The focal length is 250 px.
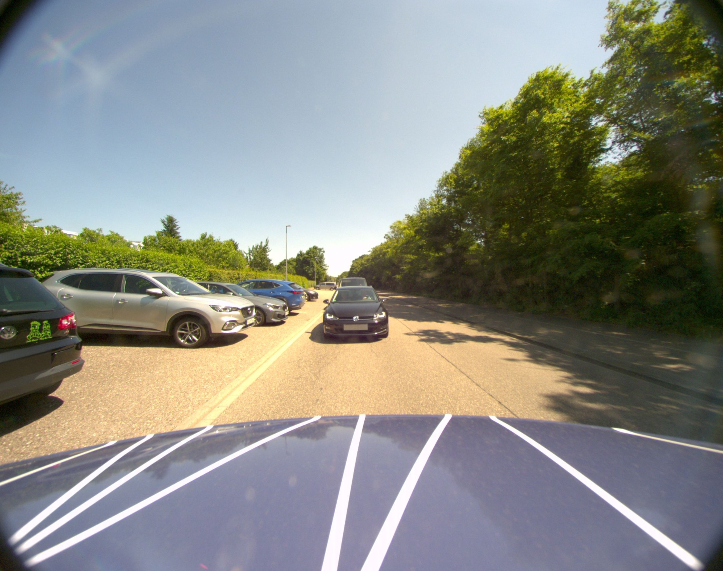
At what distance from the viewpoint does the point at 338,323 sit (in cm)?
625

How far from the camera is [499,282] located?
699 inches

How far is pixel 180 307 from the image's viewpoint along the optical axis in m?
5.40

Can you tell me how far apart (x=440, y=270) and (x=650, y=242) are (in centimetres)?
1609

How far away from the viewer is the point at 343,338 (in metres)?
6.19

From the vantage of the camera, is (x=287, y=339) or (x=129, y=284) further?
(x=287, y=339)

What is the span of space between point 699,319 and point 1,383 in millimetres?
14848

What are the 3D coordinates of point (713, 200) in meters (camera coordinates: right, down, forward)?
(10.62, -2.65, 7.69)

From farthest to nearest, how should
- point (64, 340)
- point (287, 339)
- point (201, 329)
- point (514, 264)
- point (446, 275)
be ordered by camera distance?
point (446, 275) → point (514, 264) → point (287, 339) → point (201, 329) → point (64, 340)

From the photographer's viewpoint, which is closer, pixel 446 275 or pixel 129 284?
pixel 129 284

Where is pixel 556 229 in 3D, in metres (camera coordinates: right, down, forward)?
(7.37, -2.22, 9.67)

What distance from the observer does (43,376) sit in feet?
7.94

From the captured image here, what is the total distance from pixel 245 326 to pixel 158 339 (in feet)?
5.50

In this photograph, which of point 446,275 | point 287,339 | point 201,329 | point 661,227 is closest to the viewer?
point 201,329

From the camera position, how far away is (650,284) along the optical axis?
919cm

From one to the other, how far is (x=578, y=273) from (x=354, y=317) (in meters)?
8.76

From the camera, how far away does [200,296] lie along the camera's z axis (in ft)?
22.6

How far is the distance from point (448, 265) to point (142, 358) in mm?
24444

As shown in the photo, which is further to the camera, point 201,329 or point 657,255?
point 657,255

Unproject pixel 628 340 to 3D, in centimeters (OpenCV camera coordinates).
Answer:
(768, 151, 734)

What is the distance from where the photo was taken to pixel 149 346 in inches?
240

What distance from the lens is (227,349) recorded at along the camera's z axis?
6.08 meters

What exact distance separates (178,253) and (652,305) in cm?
2324
